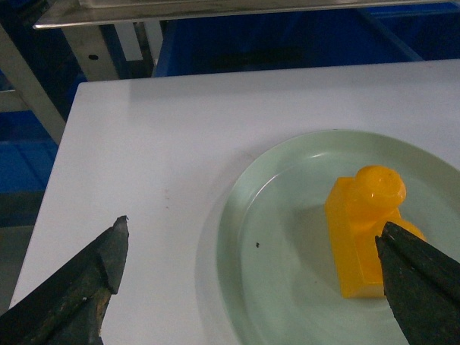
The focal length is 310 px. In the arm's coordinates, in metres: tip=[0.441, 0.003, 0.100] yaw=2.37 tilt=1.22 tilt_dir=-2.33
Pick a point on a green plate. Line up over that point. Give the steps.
Green plate: at (278, 282)
Going straight down, the gripper lands at: (251, 315)
Gap right in the image ≈ 0.018 m
Gap up in the image ≈ 0.017 m
Image right, in the arm's axes = (cos(yaw), sin(yaw)) = (cos(2.37), sin(2.37)) = (-0.717, 0.697)
Image up, in the arm's axes = (-sin(yaw), cos(yaw)) = (-0.697, -0.717)
Move = gap right * image right + gap up * image up = 0.018 * (-0.717, 0.697) + 0.017 * (-0.697, -0.717) = (-0.025, 0.000) m
Target = tip + move = (0.441, 0.003) + (-0.025, 0.000) = (0.416, 0.003) m
Length of the move = sqrt((-0.025)^2 + 0.000^2) = 0.025 m
Lined up already (within 0.02 m)? 0.025 >= 0.02, so no
